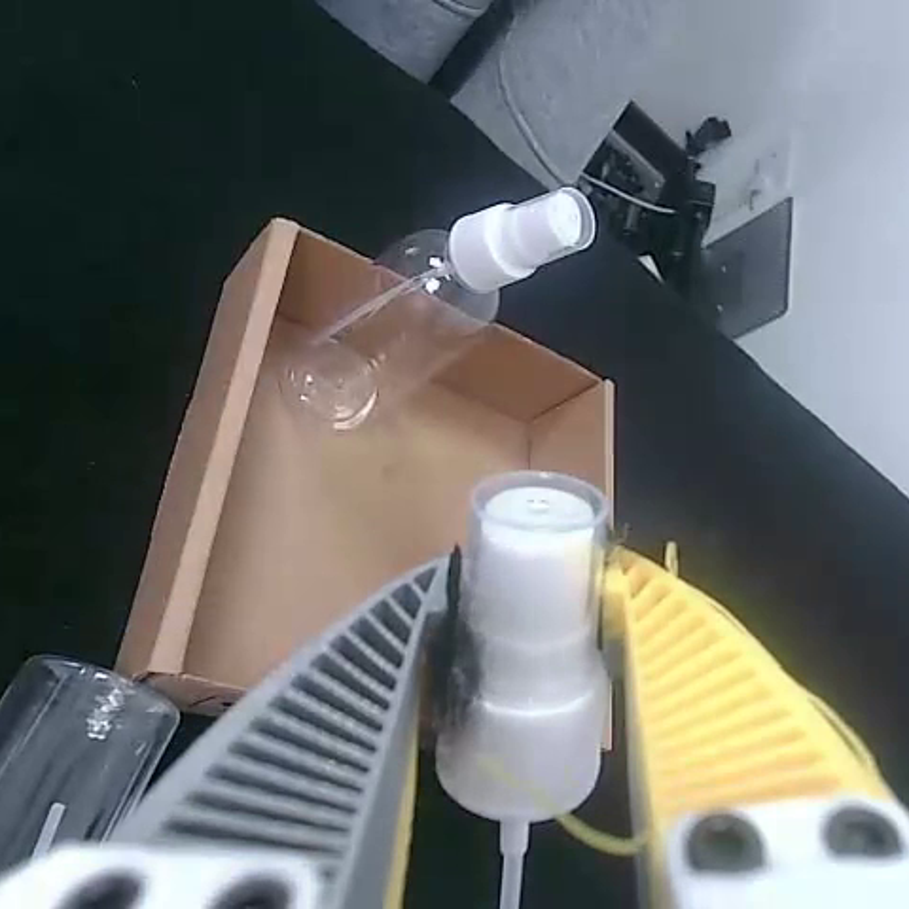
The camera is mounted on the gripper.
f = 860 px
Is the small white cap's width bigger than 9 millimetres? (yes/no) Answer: yes
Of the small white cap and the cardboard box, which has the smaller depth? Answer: small white cap
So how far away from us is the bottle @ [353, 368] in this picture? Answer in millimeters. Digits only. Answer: 322
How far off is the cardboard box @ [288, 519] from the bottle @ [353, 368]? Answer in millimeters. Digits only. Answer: 60
